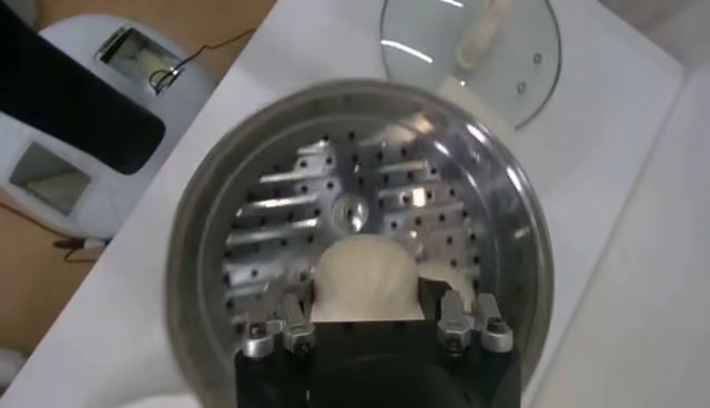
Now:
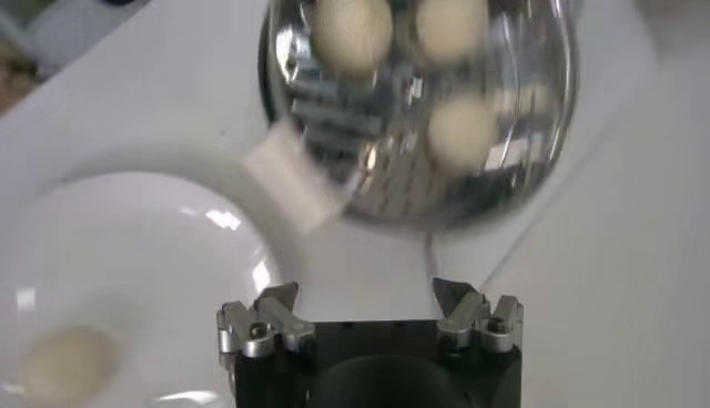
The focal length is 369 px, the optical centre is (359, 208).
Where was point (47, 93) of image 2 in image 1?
[43, 344]
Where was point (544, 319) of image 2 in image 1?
out of view
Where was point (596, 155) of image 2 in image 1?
[630, 218]
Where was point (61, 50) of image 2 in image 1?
[98, 223]
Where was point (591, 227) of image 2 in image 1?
[651, 302]
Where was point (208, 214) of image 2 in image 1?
out of view
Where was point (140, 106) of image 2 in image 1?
[126, 329]
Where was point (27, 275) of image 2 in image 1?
out of view
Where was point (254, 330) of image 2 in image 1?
on the gripper
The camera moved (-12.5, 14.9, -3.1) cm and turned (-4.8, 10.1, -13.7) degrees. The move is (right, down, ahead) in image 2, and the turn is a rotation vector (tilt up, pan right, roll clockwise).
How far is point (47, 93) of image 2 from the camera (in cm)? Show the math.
Match in image 1: (43, 344)
Lens distortion: small
Corrected for the turn = (43, 344) rotated by (4.8, -10.1, 13.7) degrees = (-108, 233)
Parallax in x = -108 - 47 = -155 px
Pixels from centre = -108 - 359 = -467 px
Depth = (focal length · move right - pixels from centre · move ahead) / parallax = (369 · (-12.5) - (-467) · (-3.1)) / (-155) = (-4612.5 - 1447.7) / (-155) = -6060.2 / (-155) = 39.1 cm
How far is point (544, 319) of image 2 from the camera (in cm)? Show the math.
Match in image 1: out of view, so can't triangulate
Estimated depth ≈ 64.7 cm
